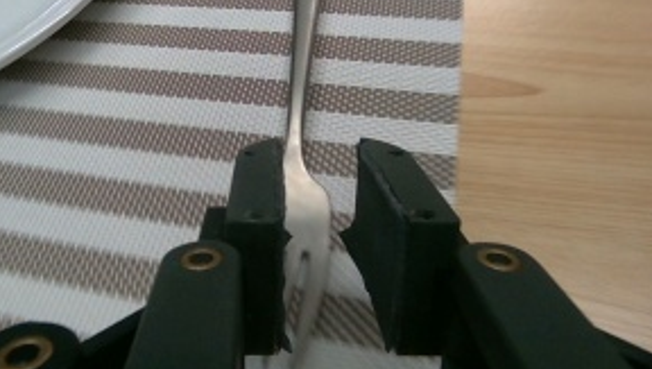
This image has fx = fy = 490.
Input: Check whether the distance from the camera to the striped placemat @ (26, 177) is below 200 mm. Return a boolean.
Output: True
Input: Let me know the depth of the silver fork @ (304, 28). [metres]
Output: 0.167 m.
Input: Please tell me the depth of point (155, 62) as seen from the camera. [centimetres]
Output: 16.9 cm.
